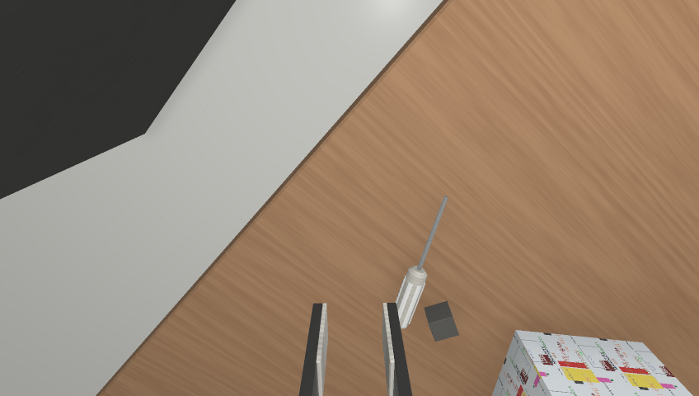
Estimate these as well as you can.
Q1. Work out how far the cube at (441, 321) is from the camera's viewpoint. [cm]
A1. 30 cm, roughly.

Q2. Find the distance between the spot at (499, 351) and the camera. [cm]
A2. About 34 cm from the camera.

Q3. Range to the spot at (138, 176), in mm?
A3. About 1243 mm.

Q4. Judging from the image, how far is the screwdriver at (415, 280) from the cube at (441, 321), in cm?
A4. My estimate is 4 cm.

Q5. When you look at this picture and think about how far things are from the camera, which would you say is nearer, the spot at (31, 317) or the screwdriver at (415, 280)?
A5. The screwdriver at (415, 280) is the nearer one.

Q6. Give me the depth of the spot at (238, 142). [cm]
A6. About 119 cm from the camera.

